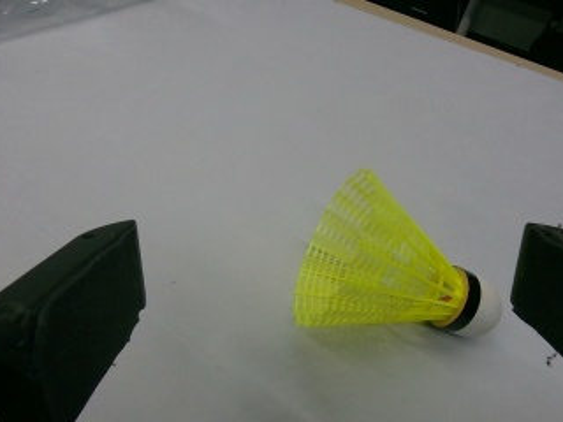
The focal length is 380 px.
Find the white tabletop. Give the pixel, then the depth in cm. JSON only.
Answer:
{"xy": [187, 132], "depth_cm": 23.8}

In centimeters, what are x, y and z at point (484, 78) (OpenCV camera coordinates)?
(18.1, -11.8, 33.2)

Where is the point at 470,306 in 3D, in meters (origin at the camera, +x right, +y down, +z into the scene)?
(0.074, 0.038, 0.147)

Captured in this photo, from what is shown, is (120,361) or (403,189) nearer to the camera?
(120,361)

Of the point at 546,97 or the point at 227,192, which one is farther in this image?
the point at 546,97

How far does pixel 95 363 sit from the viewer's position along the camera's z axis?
69 mm

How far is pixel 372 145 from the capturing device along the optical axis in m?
0.25

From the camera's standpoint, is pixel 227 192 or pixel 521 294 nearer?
pixel 521 294

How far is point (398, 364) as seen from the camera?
152mm

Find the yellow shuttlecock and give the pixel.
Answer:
(389, 264)

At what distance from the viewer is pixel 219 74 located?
0.945 feet

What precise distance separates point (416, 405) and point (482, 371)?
35 millimetres

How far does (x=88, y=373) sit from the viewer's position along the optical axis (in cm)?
6.7

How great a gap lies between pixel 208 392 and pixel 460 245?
0.14 meters

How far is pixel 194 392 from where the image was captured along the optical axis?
0.14 meters

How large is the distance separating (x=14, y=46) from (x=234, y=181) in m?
0.21

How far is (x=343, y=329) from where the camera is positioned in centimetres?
16.0

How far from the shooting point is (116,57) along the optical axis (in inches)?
11.42

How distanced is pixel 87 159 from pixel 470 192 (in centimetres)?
22.3
